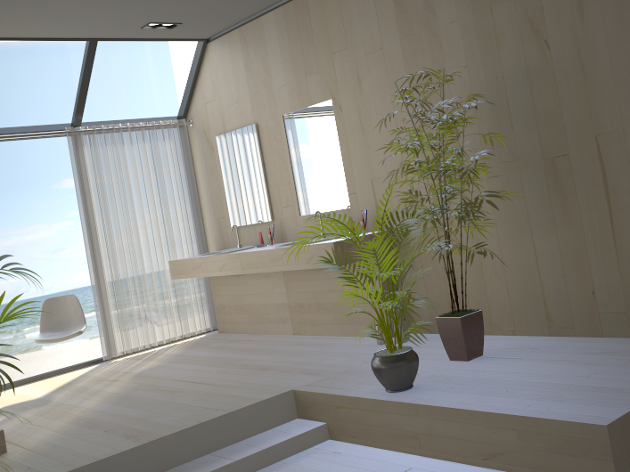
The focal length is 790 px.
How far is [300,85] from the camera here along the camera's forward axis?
6370 millimetres

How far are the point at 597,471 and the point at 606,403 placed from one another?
32 cm

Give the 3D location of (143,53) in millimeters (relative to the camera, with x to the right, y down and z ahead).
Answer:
(-3827, -4077, 17536)

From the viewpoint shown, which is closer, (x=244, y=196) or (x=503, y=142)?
(x=503, y=142)

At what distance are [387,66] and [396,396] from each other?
2505 millimetres

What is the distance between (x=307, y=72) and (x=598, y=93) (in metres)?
2.59

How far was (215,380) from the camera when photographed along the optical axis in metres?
5.44

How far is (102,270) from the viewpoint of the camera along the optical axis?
7.10 metres

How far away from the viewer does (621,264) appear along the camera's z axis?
4.43 metres

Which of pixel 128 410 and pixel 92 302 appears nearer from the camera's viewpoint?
pixel 128 410

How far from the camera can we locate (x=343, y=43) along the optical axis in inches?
232

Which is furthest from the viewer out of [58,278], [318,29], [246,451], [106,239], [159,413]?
[58,278]

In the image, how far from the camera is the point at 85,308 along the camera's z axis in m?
17.0

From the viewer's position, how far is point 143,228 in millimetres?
7374

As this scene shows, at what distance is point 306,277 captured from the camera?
256 inches

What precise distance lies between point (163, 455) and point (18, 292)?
43.8 feet

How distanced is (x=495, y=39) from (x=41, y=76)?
13986mm

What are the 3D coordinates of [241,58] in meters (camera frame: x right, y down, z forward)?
(-0.66, -1.58, 6.95)

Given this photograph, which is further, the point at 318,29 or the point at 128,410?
the point at 318,29

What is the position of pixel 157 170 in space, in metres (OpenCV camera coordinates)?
(-1.50, -0.63, 7.55)

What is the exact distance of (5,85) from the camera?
649 inches

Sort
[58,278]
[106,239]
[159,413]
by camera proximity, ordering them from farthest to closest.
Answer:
1. [58,278]
2. [106,239]
3. [159,413]

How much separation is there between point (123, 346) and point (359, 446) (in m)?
3.46
